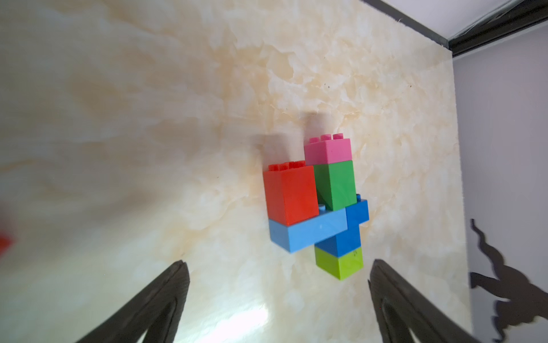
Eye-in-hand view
[request] To push the green brick at (335, 183) away from the gripper, which side of it should your hand go on, left or right, as seen from the camera?
[reply] left
[request] If your eyes travel up the frame, which of the red lego brick at (290, 182) or the blue brick at (294, 237) is the final one they meet?
[reply] the red lego brick
